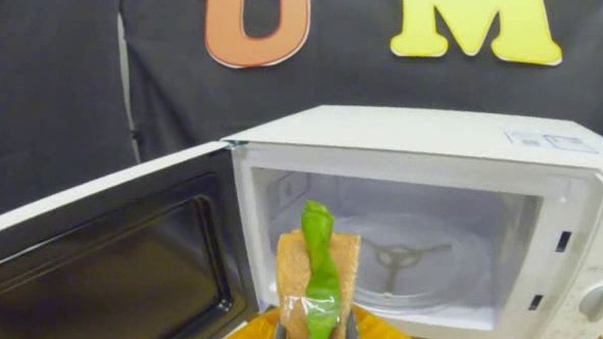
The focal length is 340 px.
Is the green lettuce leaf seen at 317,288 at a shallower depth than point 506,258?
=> yep
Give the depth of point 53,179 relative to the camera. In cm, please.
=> Depth: 76.5 cm.
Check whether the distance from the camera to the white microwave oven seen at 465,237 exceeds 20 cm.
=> yep
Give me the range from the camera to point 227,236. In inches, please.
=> 13.1 in from the camera.
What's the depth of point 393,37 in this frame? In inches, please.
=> That's 22.0 in.
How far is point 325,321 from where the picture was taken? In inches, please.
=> It's 4.7 in away.
